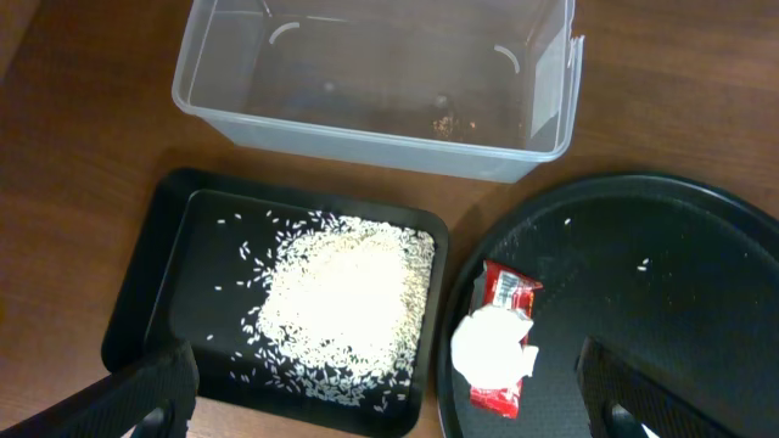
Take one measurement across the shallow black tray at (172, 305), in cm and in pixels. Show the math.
Physical size: about 27.3 cm
Opposite edges: (127, 275), (434, 330)
Size in the image = sqrt((434 - 127)^2 + (330 - 275)^2) = 312 px
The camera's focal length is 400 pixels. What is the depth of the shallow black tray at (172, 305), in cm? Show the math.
Depth = focal length * physical size / size in the image = 400 * 27.3 / 312 = 35.0 cm
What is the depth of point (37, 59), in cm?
44.3
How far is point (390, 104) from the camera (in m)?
0.41
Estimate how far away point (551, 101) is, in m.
0.33
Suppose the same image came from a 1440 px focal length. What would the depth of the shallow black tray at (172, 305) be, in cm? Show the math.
Depth = focal length * physical size / size in the image = 1440 * 27.3 / 312 = 126.0 cm
